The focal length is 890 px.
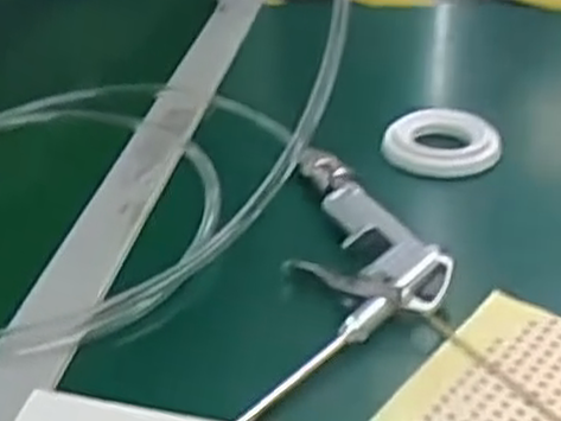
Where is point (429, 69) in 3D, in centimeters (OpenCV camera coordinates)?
(13.3, -12.7, 80.2)

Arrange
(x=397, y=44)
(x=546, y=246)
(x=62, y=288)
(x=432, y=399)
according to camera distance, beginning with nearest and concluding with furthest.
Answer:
1. (x=432, y=399)
2. (x=62, y=288)
3. (x=397, y=44)
4. (x=546, y=246)

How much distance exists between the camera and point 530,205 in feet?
2.818

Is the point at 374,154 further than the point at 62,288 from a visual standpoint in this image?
Yes

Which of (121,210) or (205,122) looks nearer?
(121,210)

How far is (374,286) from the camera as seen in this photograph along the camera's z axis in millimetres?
447

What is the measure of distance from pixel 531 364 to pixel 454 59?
16.97 inches

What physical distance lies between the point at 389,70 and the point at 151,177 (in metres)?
0.308

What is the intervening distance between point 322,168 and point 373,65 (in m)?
0.284

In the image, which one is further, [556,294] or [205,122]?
[556,294]

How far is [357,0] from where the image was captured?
854 mm

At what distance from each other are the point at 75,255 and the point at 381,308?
0.191m

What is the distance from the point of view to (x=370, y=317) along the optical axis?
0.431 metres

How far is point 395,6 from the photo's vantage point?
836 mm

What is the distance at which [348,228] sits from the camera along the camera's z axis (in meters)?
0.496

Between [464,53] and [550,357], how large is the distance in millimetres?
428

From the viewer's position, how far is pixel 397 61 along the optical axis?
0.798 metres

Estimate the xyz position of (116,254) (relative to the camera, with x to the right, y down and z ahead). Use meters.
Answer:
(-0.097, 0.026, 0.523)

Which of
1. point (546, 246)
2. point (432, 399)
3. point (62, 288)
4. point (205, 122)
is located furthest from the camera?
point (546, 246)

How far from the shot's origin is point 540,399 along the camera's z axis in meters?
0.406

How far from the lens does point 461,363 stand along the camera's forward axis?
424 millimetres

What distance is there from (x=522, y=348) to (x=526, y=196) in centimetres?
44.6

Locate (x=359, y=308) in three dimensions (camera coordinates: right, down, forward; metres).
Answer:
(0.038, 0.048, 0.439)
